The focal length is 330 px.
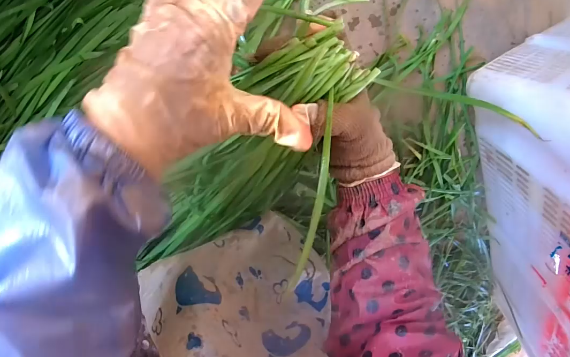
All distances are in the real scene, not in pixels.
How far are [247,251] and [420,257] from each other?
7.03 inches

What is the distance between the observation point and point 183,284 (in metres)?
0.256

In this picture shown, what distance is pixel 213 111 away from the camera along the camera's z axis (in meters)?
0.162

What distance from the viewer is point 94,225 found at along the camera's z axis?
0.382 ft

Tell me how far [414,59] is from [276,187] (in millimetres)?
273

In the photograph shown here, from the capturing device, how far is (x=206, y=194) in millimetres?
305

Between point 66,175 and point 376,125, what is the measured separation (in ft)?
0.739

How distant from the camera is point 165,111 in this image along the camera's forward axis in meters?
0.144

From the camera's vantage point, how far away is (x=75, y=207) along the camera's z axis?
110mm

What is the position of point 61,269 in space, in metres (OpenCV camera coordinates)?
(-0.093, 0.036, 0.110)

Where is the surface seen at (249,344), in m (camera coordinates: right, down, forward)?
(-0.027, 0.136, 0.244)

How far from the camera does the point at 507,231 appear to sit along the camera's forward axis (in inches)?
18.64

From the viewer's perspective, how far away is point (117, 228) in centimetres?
12.9

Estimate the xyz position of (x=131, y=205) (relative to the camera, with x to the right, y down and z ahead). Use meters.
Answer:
(-0.070, 0.011, 0.139)

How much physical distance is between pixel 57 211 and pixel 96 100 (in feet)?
0.200

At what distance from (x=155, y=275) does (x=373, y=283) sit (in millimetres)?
209

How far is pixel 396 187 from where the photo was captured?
0.956ft

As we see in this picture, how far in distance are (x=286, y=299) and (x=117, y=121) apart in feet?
0.918
